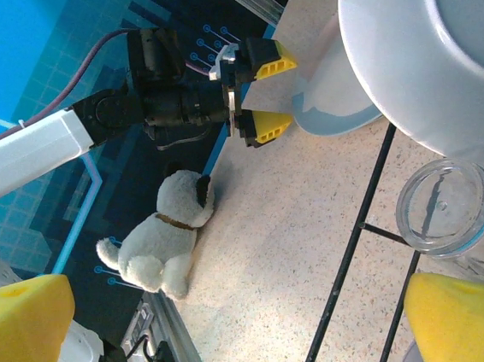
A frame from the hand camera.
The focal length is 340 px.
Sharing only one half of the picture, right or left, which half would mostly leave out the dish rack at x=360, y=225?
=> Left.
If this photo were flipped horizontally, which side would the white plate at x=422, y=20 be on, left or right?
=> Left.
